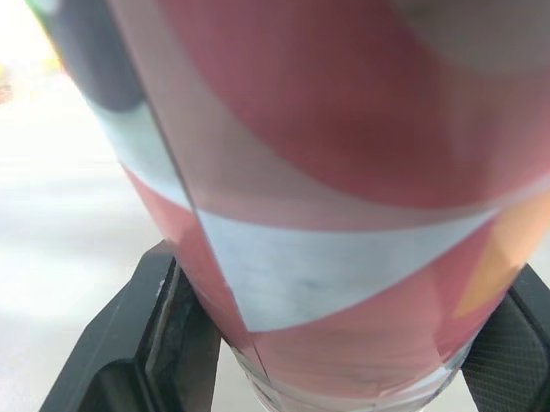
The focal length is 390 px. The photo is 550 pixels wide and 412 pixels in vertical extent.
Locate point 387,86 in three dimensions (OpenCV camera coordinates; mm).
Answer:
(10, -10, 34)

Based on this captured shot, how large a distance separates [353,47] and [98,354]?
0.177 feet

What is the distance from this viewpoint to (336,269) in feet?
0.164

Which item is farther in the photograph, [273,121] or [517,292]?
[517,292]

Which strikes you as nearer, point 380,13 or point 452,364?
point 380,13

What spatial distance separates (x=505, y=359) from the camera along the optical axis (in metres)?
0.064

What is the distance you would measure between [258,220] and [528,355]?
48mm

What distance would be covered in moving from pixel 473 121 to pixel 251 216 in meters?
0.026

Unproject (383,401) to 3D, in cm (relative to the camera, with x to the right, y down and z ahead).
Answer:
(1.9, 3.4, 6.7)

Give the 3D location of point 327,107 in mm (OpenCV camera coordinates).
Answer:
(5, -9, 35)

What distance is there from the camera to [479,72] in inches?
1.31

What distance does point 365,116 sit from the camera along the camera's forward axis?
36mm

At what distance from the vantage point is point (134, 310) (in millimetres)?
61

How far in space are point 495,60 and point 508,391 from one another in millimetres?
56

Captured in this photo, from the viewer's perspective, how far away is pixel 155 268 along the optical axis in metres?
0.068

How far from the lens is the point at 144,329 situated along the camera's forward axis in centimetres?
5.9

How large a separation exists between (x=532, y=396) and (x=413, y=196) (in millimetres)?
43

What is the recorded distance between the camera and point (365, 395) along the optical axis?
0.064m

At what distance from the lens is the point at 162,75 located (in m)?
0.038

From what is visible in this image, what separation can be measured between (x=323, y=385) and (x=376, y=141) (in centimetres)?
4.3
